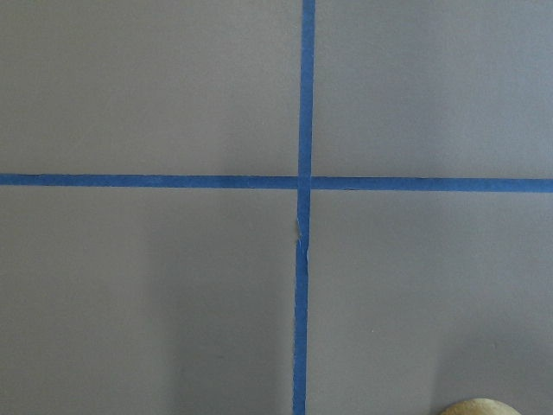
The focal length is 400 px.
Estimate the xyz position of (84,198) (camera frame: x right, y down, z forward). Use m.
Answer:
(-0.158, -0.006, 0.327)

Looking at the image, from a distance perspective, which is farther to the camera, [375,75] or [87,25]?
[87,25]

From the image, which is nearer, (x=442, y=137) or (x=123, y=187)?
(x=442, y=137)

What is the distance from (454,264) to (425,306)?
0.124 ft

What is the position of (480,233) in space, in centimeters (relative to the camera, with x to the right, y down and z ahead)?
(15.2, 2.0, 29.9)

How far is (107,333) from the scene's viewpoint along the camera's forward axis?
1.057ft

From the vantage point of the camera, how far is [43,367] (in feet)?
1.069

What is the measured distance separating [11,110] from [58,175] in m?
0.071

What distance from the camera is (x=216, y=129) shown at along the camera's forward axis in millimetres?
319

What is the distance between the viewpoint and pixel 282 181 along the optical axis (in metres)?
0.313

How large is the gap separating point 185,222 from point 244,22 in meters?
0.167

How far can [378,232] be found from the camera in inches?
12.03

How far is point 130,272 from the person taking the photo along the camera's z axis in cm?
32.2

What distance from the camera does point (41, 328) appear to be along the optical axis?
1.073 feet

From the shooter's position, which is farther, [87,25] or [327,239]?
[87,25]

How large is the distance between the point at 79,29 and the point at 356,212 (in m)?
0.274

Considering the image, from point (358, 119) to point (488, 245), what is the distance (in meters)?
0.136

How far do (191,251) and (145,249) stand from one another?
0.038 m

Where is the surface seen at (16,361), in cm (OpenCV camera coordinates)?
(-21.5, 12.8, 32.8)

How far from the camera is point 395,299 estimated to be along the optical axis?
0.303 meters

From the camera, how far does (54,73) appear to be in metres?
0.333
